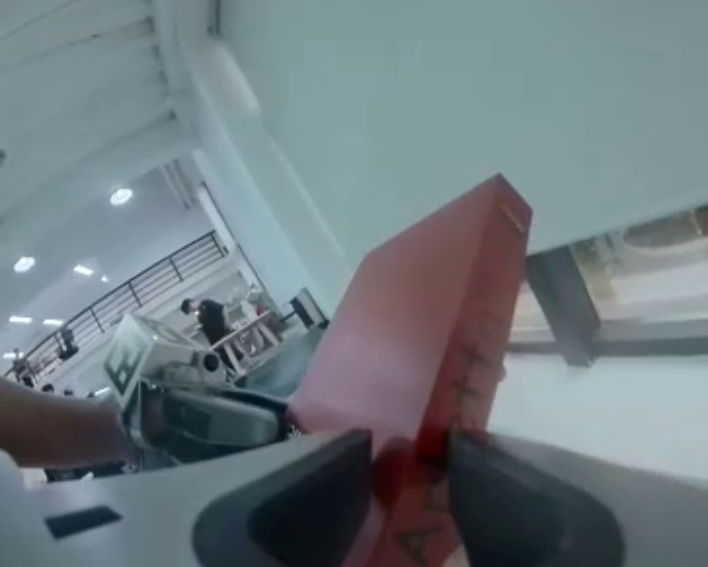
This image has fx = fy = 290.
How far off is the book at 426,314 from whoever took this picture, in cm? about 13.0 cm
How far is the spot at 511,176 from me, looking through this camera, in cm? about 49.2 cm
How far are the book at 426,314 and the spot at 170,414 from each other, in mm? about 220 mm
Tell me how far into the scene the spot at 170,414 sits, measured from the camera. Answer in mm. about 216 mm
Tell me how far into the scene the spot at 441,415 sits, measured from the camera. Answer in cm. about 10.7 cm
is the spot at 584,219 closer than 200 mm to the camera no
